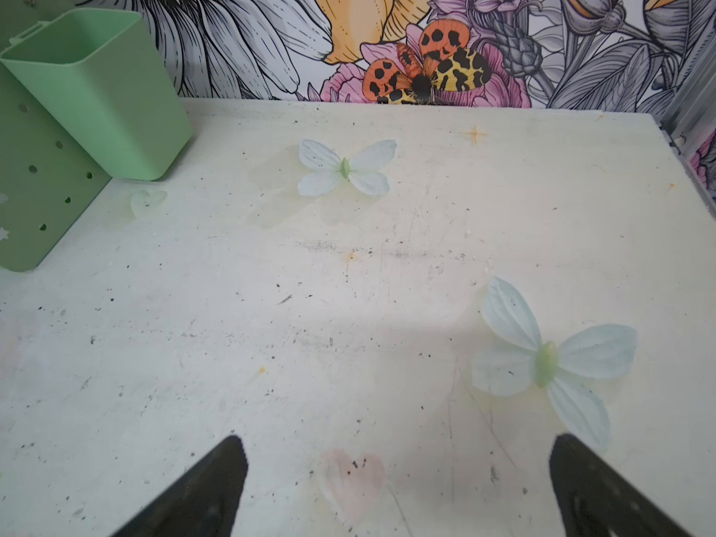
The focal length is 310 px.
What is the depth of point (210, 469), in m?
0.077
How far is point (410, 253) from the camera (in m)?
0.257
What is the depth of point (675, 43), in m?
0.329
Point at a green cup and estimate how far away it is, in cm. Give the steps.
Position in the image: (100, 94)
Endpoints: (65, 129), (154, 44)
Size in pixels = √((154 - 65)² + (129 - 44)²) = 123 px
Real size ≈ 9.7 cm
Distance from the camera = focal length · real size / size in pixels = 310 · 9.7 / 123 = 24.4 cm
